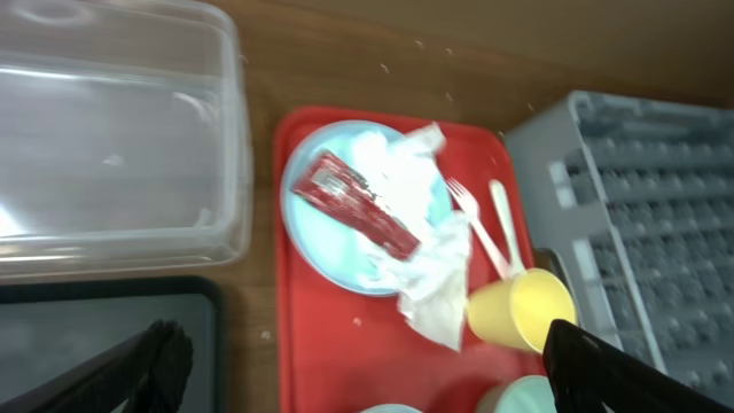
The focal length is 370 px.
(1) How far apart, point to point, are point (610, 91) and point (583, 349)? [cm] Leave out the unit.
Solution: 73.0
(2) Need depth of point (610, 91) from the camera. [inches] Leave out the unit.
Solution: 25.7
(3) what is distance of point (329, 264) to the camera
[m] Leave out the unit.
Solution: 0.359
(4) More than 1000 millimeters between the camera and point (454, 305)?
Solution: No.
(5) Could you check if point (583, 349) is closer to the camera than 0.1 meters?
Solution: Yes.
